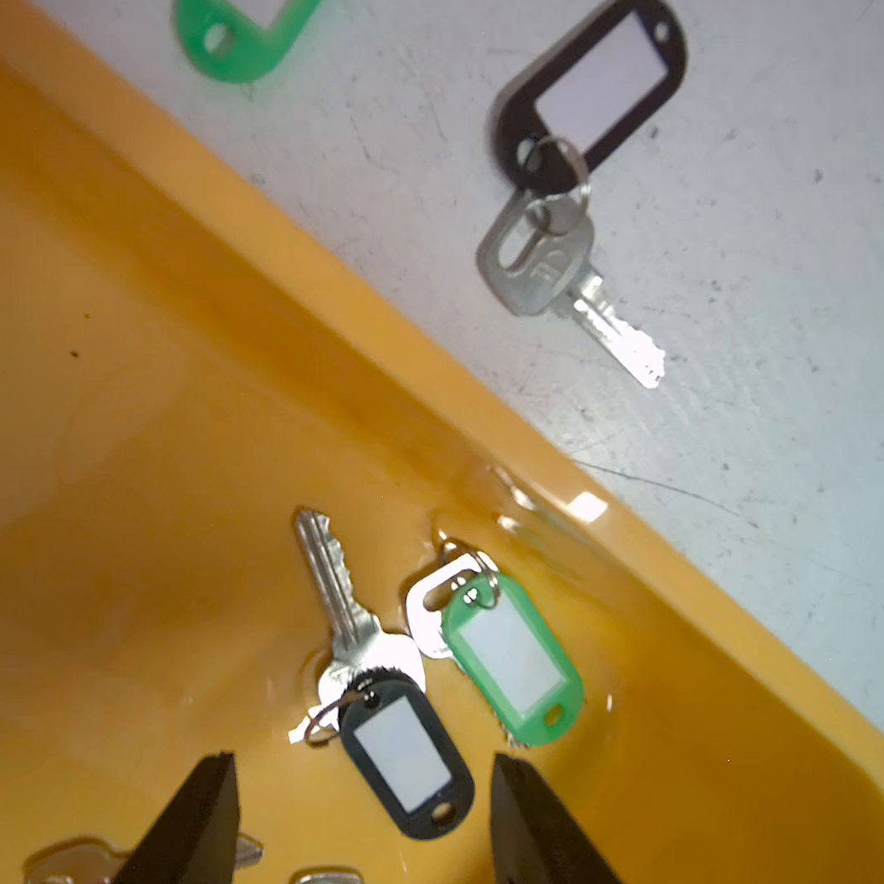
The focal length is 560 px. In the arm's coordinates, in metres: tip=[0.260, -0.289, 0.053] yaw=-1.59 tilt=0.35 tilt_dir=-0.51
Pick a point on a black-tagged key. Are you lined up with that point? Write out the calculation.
Black-tagged key: pixel (393, 735)
Where the gripper would land: (333, 678)
Error right in the image ≈ 0.014 m
Error up in the image ≈ -0.014 m
Image right, in the arm's axes = (cos(yaw), sin(yaw)) = (cos(-1.59), sin(-1.59)) = (-0.019, -1.000)
Image up, in the arm's axes = (-sin(yaw), cos(yaw)) = (1.000, -0.019)
Move = error right × image right + error up × image up = 0.014 × (-0.019, -1.000) + (-0.014) × (1.000, -0.019) = (-0.014, -0.014) m
New position = tip + move = (0.260, -0.289) + (-0.014, -0.014) = (0.246, -0.303) m
Distance to move = √((-0.014)² + (-0.014)²) = 0.01980 m
Lined up (within 0.02 m)? 0.01980 < 0.02, so yes
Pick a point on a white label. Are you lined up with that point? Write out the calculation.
White label: pixel (600, 90)
Where the gripper would land: (333, 678)
Error right in the image ≈ 0.059 m
Error up in the image ≈ 0.120 m
Image right, in the arm's axes = (cos(yaw), sin(yaw)) = (cos(-1.59), sin(-1.59)) = (-0.019, -1.000)
Image up, in the arm's axes = (-sin(yaw), cos(yaw)) = (1.000, -0.019)
Move = error right × image right + error up × image up = 0.059 × (-0.019, -1.000) + 0.120 × (1.000, -0.019) = (0.119, -0.061) m
New position = tip + move = (0.260, -0.289) + (0.119, -0.061) = (0.379, -0.350) m
Distance to move = √(0.119² + (-0.061)²) = 0.134 m
Lined up (within 0.02 m)? 0.134 ≥ 0.02, so no
